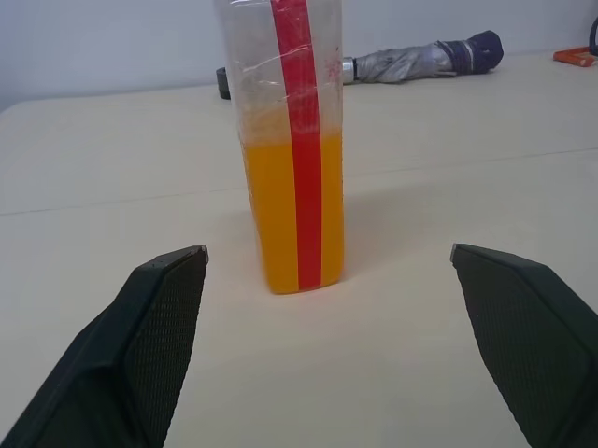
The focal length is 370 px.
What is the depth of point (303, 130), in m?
0.16
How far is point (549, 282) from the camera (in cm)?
7.2
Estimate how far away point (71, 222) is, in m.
0.28
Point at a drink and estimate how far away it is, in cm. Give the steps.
Location: (285, 210)
Edge pixels: (241, 147), (342, 143)
Apparent size = sqrt((342 - 241)**2 + (147 - 143)**2) = 101 px
Physical size ~ 4.5 cm
Depth = focal length * physical size / apparent size = 370 * 4.5 / 101 = 16.5 cm
